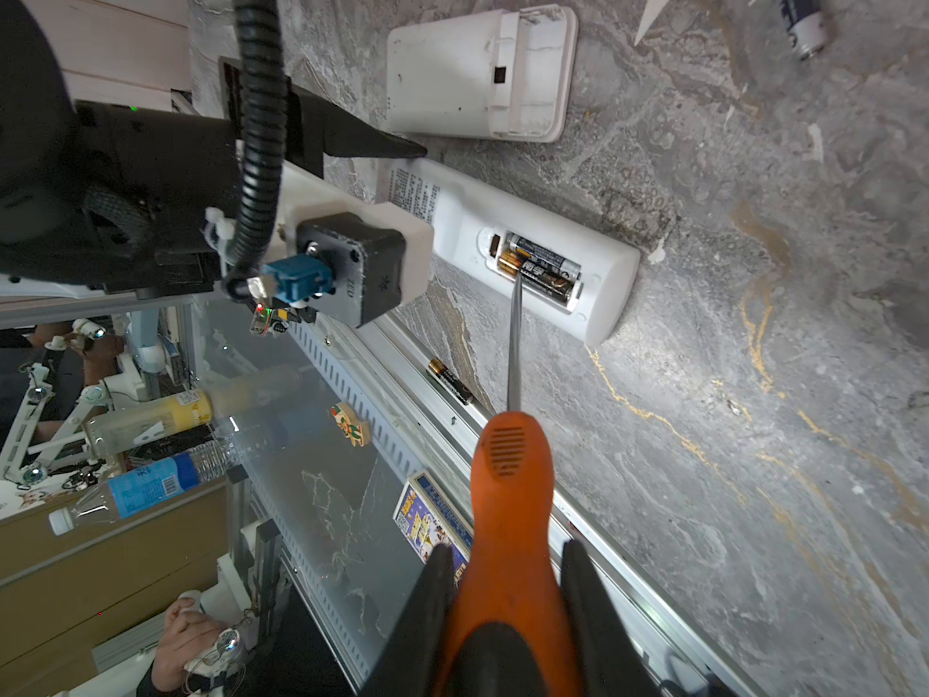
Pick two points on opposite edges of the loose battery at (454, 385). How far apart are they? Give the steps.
Actual size ≈ 4.4 cm
Opposite edges: (430, 361), (471, 402)
Apparent size = √((471 - 430)² + (402 - 361)²) = 58 px
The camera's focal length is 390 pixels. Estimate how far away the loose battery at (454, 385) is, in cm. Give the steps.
Distance = focal length · actual size / apparent size = 390 · 4.4 / 58 = 29.6 cm
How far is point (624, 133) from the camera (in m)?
0.180
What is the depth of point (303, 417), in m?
0.481
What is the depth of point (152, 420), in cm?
67.8
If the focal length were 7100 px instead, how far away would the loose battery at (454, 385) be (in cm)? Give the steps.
Distance = focal length · actual size / apparent size = 7100 · 4.4 / 58 = 538.6 cm
